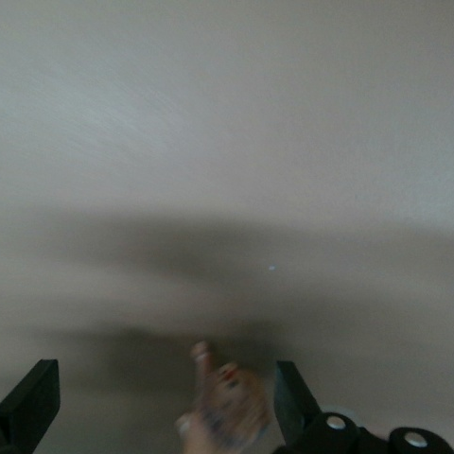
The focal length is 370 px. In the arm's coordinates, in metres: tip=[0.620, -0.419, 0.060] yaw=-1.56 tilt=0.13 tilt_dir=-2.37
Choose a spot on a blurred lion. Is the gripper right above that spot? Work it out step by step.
Blurred lion: pixel (229, 408)
Where the gripper would land: (164, 308)
Offset right in the image ≈ 0.029 m
Offset up in the image ≈ -0.027 m
Image right, in the arm's axes = (cos(yaw), sin(yaw)) = (cos(-1.56), sin(-1.56)) = (0.011, -1.000)
Image up, in the arm's axes = (-sin(yaw), cos(yaw)) = (1.000, 0.011)
Move = offset right * image right + offset up * image up = 0.029 * (0.011, -1.000) + (-0.027) * (1.000, 0.011) = (-0.027, -0.029) m
Goal = tip + move = (0.620, -0.419) + (-0.027, -0.029) = (0.593, -0.448) m
Distance to move = sqrt((-0.027)^2 + (-0.029)^2) = 0.040 m
Lined up (within 0.02 m)? 0.040 >= 0.02, so no
